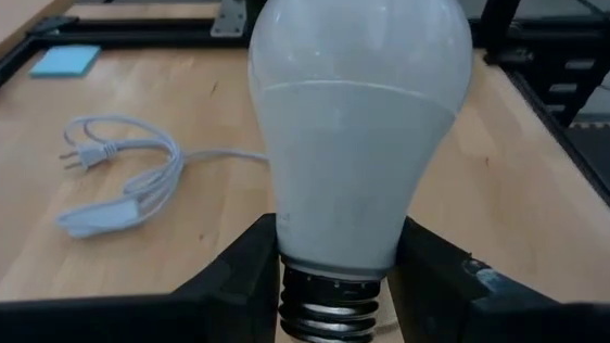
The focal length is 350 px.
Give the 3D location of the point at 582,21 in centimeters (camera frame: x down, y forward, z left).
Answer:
(-25.0, 58.0, -46.0)

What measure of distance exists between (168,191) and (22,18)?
0.55m

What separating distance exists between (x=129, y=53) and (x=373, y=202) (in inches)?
22.62

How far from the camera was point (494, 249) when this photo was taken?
0.31 m

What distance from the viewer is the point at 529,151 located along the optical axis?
0.40 m

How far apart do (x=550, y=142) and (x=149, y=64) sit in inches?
21.46

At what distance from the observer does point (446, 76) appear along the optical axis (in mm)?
75

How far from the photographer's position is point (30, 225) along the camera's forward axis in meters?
0.32

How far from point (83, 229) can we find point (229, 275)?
0.30 metres

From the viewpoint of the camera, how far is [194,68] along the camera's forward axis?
509 millimetres

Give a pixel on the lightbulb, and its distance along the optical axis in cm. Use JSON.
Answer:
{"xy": [355, 122], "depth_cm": 7.3}

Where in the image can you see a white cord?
(174, 168)

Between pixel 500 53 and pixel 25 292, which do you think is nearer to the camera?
pixel 25 292

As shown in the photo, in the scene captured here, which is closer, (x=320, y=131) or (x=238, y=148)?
(x=320, y=131)

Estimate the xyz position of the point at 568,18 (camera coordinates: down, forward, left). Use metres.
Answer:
(-0.256, 0.586, -0.442)

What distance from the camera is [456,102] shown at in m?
0.08

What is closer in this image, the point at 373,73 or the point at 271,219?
the point at 373,73

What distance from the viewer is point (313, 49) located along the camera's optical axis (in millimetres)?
72

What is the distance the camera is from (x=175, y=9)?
0.63 m
